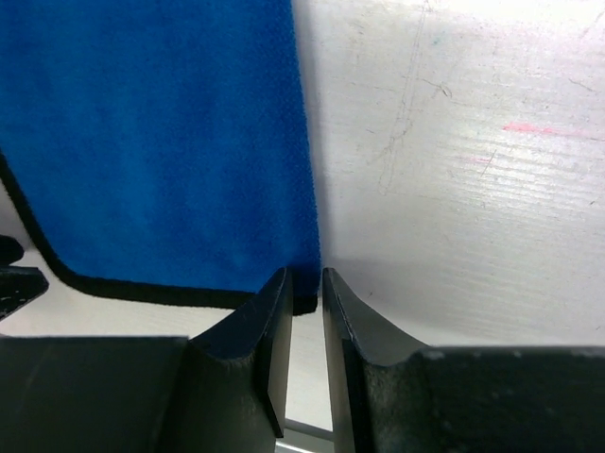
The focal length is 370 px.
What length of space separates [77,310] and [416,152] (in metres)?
0.202

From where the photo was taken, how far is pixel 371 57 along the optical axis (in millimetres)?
115

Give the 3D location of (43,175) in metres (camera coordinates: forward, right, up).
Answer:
(0.163, -0.118, 0.025)

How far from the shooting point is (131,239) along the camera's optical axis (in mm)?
168

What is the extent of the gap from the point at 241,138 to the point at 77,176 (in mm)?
80

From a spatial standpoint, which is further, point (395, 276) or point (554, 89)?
point (395, 276)

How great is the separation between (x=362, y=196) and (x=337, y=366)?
0.256ft

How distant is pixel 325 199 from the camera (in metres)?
0.141

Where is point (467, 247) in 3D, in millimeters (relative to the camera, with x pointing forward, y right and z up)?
(136, 58, -6)

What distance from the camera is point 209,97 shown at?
0.129m

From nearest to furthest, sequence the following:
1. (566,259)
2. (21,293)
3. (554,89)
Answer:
(554,89), (566,259), (21,293)

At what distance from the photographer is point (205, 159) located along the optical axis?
14.1cm

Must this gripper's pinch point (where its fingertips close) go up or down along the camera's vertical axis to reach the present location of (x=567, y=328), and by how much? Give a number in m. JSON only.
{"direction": "down", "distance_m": 0.019}

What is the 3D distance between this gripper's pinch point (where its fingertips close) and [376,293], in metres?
0.031

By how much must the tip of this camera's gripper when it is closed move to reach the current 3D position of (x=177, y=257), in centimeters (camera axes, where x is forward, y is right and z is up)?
(1.7, -5.8, 0.7)

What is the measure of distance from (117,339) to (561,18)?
0.128 m

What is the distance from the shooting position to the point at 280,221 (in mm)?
145

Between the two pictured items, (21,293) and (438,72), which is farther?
(21,293)

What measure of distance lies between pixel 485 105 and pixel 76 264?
0.632 ft

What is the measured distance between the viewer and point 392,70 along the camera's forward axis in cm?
11.6

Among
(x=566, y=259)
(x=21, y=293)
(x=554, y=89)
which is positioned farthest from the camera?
(x=21, y=293)

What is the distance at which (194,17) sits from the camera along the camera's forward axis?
0.119 m

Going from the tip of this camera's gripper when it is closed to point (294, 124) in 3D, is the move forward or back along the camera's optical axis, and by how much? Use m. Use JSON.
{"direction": "back", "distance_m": 0.023}

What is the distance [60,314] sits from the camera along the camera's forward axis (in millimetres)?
215

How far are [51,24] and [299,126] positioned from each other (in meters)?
0.097

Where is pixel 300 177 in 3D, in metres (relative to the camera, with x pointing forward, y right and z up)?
(0.135, -0.004, 0.020)
